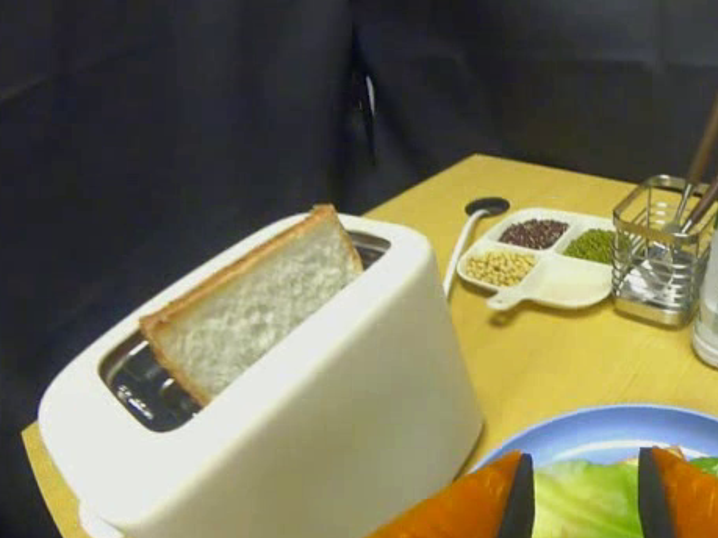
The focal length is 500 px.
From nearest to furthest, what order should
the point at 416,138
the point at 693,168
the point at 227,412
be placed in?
the point at 227,412 → the point at 693,168 → the point at 416,138

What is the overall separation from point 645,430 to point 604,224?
12.13 inches

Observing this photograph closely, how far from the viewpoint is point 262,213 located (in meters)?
0.831

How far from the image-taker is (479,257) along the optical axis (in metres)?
0.492

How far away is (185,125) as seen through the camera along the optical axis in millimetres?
711

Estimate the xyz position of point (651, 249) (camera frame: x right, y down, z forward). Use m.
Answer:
(0.219, -0.016, 0.334)

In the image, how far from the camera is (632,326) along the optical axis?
0.362m

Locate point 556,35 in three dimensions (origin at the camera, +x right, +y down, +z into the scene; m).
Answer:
(0.227, -0.350, 0.551)

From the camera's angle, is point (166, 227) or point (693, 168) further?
point (166, 227)

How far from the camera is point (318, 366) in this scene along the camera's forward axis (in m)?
0.193

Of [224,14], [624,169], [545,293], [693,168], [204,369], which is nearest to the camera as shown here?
[204,369]

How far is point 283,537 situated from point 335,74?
787 millimetres

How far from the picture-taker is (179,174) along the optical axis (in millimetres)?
736

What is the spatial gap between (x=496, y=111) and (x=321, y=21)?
1.164ft

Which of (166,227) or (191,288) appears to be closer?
(191,288)

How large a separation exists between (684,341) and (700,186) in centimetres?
15.0

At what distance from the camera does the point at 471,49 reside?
25.83 inches

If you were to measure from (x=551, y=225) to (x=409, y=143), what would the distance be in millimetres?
408

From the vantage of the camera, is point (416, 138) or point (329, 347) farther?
point (416, 138)

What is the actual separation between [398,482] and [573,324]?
234mm

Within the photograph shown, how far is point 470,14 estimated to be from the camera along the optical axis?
24.62 inches

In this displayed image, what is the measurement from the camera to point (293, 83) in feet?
2.532

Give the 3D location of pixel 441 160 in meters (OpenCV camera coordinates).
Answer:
(0.132, -0.206, 0.817)
